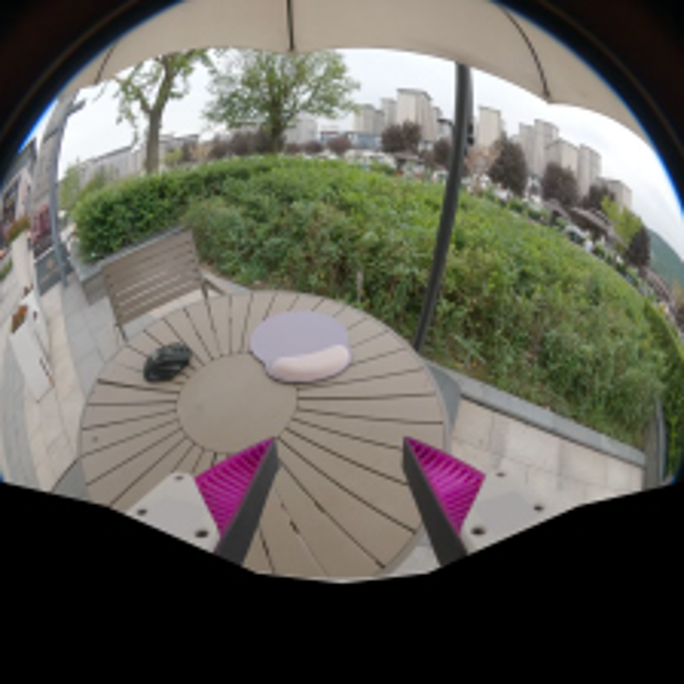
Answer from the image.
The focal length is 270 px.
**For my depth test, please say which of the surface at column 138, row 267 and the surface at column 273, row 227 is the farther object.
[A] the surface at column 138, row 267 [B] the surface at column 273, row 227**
[B] the surface at column 273, row 227

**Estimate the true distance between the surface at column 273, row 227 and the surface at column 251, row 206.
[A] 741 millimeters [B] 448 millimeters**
[B] 448 millimeters

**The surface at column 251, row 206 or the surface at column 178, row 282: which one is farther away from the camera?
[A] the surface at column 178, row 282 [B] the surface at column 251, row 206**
[B] the surface at column 251, row 206

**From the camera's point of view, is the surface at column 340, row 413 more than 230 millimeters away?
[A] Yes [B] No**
[A] Yes

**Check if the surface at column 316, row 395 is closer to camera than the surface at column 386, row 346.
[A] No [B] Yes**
[B] Yes

